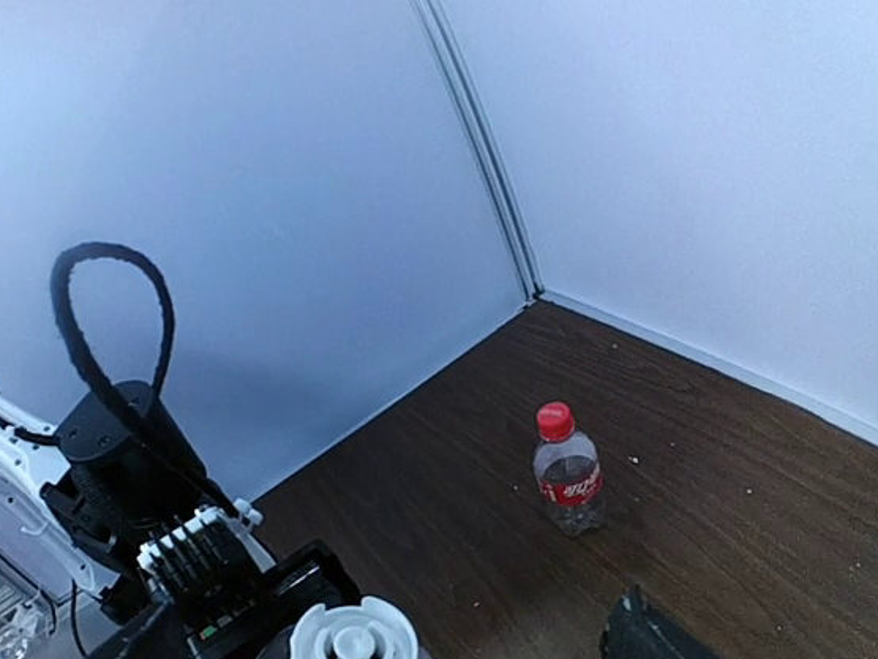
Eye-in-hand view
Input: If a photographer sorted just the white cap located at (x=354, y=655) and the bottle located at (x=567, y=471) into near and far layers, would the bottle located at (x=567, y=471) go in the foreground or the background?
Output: The background.
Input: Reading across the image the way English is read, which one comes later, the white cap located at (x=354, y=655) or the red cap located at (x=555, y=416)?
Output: The red cap.
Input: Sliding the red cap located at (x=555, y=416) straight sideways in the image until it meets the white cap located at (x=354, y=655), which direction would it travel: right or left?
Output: Left.
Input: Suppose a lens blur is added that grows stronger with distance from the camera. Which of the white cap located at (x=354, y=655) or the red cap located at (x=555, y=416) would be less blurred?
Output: The white cap.
